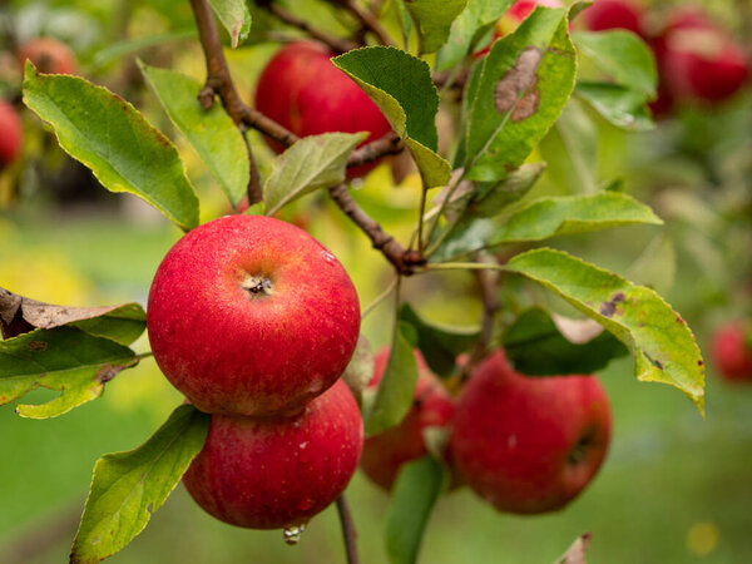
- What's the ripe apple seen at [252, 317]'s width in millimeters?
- Just about 69 mm.
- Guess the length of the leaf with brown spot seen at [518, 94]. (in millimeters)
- It's 70 mm long.
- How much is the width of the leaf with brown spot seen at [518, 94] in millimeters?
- The leaf with brown spot seen at [518, 94]: about 35 mm.
